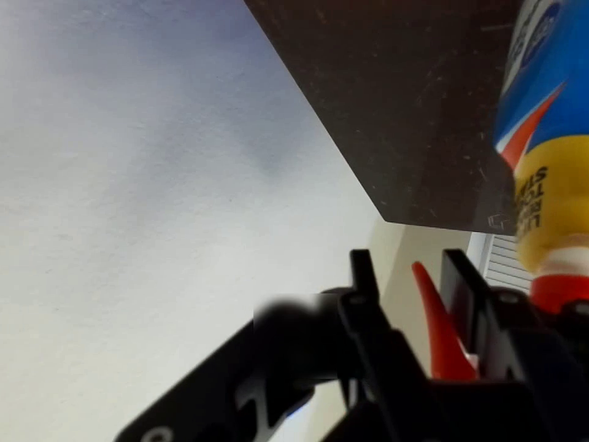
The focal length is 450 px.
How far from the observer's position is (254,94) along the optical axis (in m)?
0.770

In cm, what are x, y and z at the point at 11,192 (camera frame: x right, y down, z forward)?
(-29.1, -2.9, 48.7)

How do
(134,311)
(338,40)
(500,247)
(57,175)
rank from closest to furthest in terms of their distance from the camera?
(338,40)
(57,175)
(134,311)
(500,247)

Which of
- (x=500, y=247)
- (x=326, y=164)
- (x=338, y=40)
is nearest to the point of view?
(x=338, y=40)

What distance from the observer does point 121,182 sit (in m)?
0.590

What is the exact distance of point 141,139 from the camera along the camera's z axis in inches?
23.84

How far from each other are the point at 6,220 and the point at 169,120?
0.240m

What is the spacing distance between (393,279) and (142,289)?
0.917m

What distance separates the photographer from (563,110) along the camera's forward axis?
16.9 centimetres

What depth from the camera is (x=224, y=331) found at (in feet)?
2.598

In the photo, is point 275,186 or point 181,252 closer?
point 181,252

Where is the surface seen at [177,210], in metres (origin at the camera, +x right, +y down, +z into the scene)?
(-0.169, -0.016, 0.671)

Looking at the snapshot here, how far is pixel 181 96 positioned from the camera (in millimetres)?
649

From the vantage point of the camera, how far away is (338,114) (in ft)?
1.502

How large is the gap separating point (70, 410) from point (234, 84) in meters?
0.509

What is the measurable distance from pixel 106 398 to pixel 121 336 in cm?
8.1

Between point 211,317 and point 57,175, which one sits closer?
point 57,175

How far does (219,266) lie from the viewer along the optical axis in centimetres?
76.0

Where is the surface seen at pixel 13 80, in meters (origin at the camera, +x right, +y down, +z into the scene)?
(-0.282, -0.142, 0.477)

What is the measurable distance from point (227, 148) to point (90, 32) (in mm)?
256

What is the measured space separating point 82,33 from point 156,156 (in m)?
0.168

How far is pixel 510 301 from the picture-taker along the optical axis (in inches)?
4.77

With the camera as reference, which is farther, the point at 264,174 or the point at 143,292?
the point at 264,174
